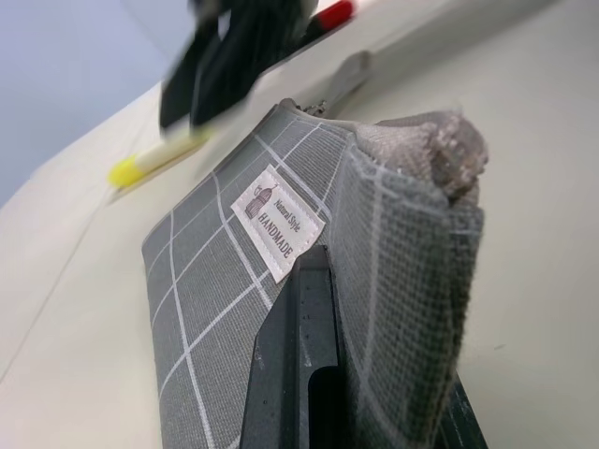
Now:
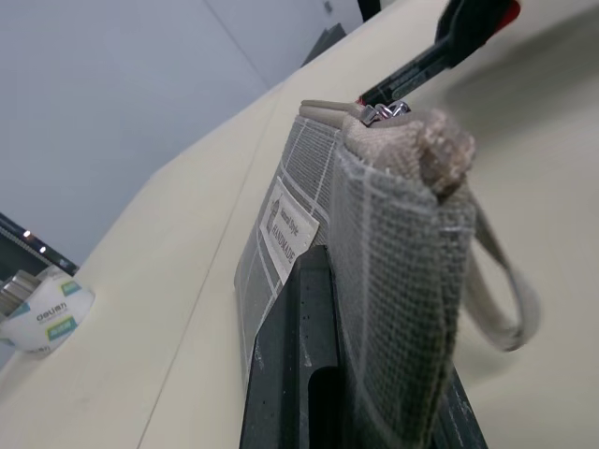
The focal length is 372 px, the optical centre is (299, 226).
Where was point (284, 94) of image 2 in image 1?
hidden
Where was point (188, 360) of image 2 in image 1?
[26, 360]
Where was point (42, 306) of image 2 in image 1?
out of view
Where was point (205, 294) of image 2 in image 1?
[58, 291]
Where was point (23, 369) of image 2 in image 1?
out of view
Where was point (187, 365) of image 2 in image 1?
[24, 365]
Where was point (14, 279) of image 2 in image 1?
out of view
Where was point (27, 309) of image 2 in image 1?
out of view
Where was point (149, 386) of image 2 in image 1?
out of view
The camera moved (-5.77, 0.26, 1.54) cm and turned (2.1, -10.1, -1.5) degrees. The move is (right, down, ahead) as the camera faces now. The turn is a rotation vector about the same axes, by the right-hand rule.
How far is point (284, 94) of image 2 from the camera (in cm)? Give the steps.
In image 1: hidden, so can't triangulate
Estimated depth ≈ 58.7 cm
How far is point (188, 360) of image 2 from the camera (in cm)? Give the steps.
In image 1: (26, 360)
Lens distortion: small
With the camera's turn undone = (26, 360) rotated by (-2.1, 10.1, 1.5) degrees = (110, 355)
Shift in x = 110 - 188 = -78 px
Pixels from centre = 110 - 299 = -189 px
Depth = (focal length * move right - pixels from centre * move ahead) / shift = (372 * (-5.77) - (-189) * 1.54) / (-78) = (-2146.44 - (-291.06)) / (-78) = -1855.38 / (-78) = 23.8 cm
